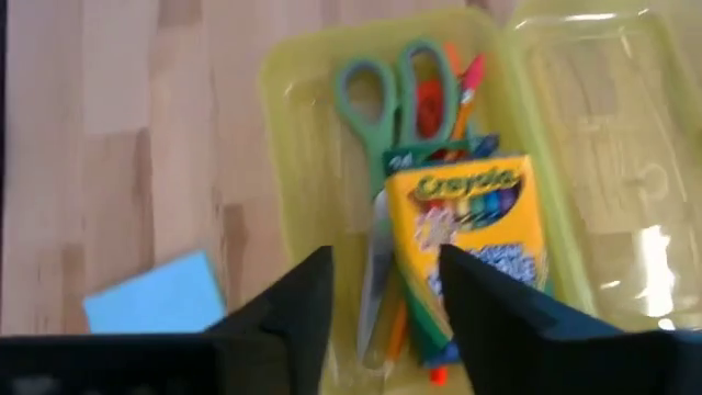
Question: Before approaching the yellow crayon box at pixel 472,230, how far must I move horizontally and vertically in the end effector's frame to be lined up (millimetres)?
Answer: Go 48 millimetres to the right and 24 millimetres down.

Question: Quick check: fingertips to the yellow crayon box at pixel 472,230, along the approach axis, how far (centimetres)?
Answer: 6.9 centimetres more.

